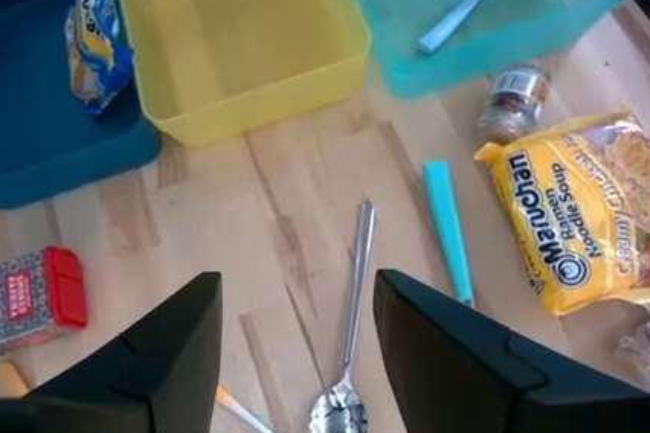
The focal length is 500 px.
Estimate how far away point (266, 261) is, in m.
0.403
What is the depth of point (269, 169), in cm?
42.8
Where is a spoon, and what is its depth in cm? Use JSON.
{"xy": [341, 420], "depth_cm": 34.2}
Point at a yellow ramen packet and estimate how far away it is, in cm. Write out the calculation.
Pixel: (615, 244)
Edges: (559, 125), (637, 301)
Size in the image = √((637 − 559)² + (301 − 125)²) = 193 px
True size ≈ 12.9 cm
Depth = focal length × true size ÷ size in the image = 500 × 12.9 ÷ 193 = 33.4 cm
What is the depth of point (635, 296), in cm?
31.9
